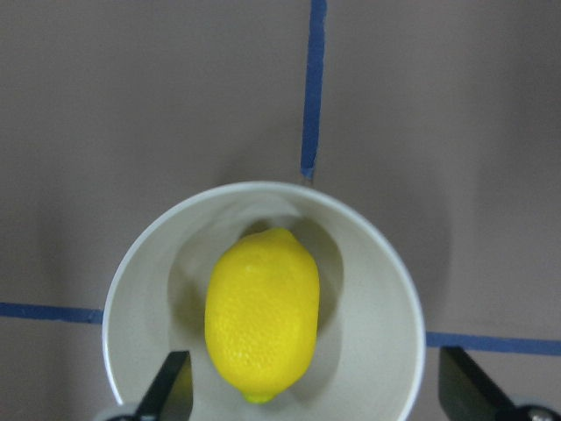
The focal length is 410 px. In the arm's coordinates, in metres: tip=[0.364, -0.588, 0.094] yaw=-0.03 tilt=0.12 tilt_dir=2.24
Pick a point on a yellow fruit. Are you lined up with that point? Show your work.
Yellow fruit: pixel (261, 307)
Where the gripper would land: (313, 320)
Error right in the picture ≈ -0.025 m
Error up in the picture ≈ 0.009 m
Picture right, in the arm's axes = (cos(yaw), sin(yaw)) = (cos(-0.03), sin(-0.03)) = (1.000, -0.030)
Picture up, in the arm's axes = (-sin(yaw), cos(yaw)) = (0.030, 1.000)
Move = error right × picture right + error up × picture up = -0.025 × (1.000, -0.030) + 0.009 × (0.030, 1.000) = (-0.025, 0.010) m
Target = tip + move = (0.364, -0.588) + (-0.025, 0.010) = (0.339, -0.578) m
Length of the move = √((-0.025)² + 0.010²) = 0.027 m
Lined up (within 0.02 m)? 0.027 ≥ 0.02, so no
